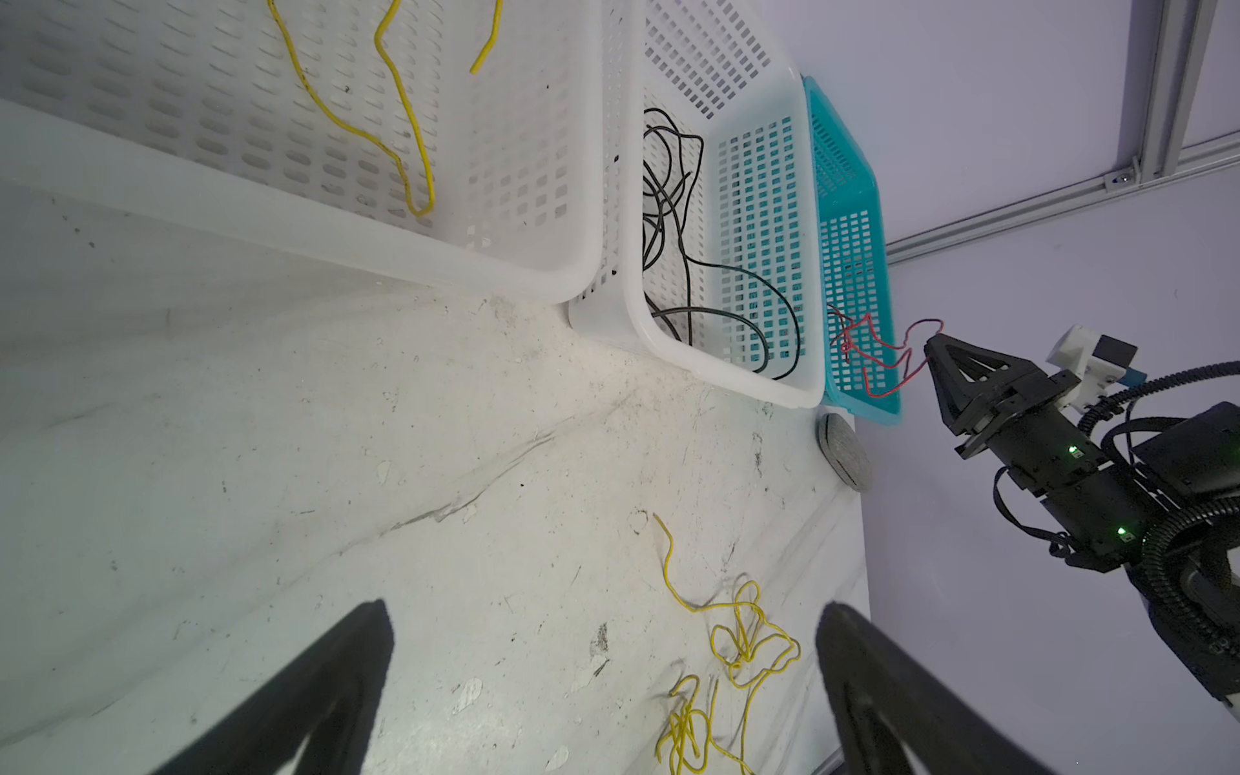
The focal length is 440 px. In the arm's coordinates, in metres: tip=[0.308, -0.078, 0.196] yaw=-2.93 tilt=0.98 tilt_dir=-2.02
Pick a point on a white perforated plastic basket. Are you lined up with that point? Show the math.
White perforated plastic basket: at (174, 76)
Where the gripper would land if lowered straight down: (363, 559)
Offset right in the image ≈ -0.103 m
Offset up in the image ≈ 0.196 m
Image right, in the arm's axes = (cos(yaw), sin(yaw)) = (cos(-2.93), sin(-2.93)) = (-0.978, -0.210)
Image up, in the arm's axes = (-sin(yaw), cos(yaw)) = (0.210, -0.978)
Move = offset right * image right + offset up * image up = -0.103 * (-0.978, -0.210) + 0.196 * (0.210, -0.978) = (0.142, -0.170) m
Goal = tip + move = (0.308, -0.078) + (0.142, -0.170) = (0.450, -0.248) m
Distance to move = sqrt(0.142^2 + (-0.170)^2) = 0.222 m
Lined up (within 0.02 m)? 0.222 >= 0.02, so no
